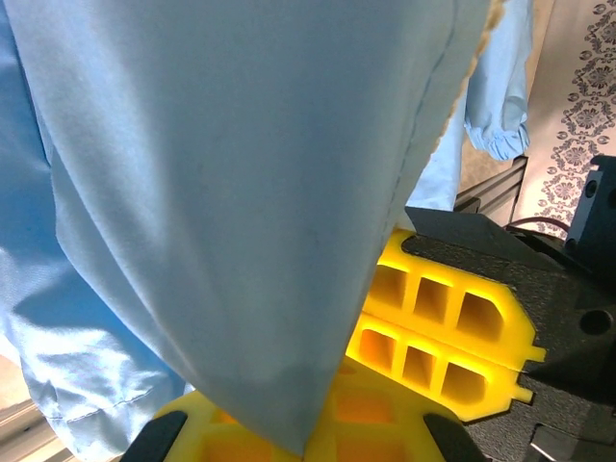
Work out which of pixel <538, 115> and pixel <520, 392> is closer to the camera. Pixel <520, 392>.
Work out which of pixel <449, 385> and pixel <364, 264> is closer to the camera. Pixel <364, 264>.
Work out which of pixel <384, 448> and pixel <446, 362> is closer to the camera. Pixel <384, 448>.
